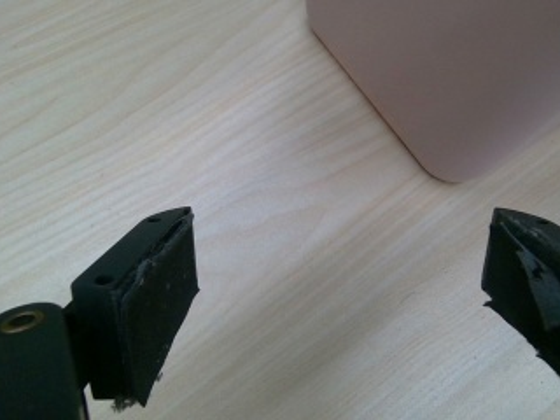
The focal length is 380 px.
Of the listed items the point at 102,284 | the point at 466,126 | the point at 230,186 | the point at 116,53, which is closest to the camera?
the point at 102,284

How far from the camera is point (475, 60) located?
0.132m

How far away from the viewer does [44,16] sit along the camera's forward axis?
242mm

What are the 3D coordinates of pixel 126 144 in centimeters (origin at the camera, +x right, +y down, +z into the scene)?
(-8.2, -3.5, 21.0)

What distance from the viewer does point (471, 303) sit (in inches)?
6.93

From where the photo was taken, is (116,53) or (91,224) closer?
(91,224)

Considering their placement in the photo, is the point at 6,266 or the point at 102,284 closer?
the point at 102,284

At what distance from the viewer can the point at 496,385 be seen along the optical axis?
0.537 feet

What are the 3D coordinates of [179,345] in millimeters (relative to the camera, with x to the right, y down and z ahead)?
(-45, 61, 175)

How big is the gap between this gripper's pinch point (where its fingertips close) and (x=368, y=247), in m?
0.080

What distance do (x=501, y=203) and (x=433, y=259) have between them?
0.050 metres

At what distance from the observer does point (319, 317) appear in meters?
0.177

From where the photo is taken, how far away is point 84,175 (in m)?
0.204

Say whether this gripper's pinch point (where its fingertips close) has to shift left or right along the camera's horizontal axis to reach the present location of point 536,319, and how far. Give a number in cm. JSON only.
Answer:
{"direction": "right", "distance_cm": 3.5}

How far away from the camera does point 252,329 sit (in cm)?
17.6

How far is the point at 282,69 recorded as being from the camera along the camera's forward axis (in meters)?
0.224

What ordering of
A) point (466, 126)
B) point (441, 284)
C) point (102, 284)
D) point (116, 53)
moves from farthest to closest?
1. point (116, 53)
2. point (441, 284)
3. point (466, 126)
4. point (102, 284)

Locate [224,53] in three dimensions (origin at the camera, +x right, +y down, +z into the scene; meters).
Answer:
(-0.033, -0.094, 0.229)

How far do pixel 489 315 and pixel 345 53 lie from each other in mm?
155

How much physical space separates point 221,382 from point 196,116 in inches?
5.41

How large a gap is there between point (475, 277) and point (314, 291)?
0.080 m

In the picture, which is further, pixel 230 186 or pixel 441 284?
pixel 230 186

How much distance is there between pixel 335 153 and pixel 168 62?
0.370 feet

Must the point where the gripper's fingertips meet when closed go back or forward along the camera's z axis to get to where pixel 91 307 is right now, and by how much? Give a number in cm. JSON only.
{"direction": "back", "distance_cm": 4.6}

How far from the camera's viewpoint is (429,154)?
0.618 feet

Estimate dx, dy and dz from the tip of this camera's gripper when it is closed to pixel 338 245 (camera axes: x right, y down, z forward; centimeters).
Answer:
(1.2, 1.0, 7.5)

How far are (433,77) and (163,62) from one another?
0.154 metres
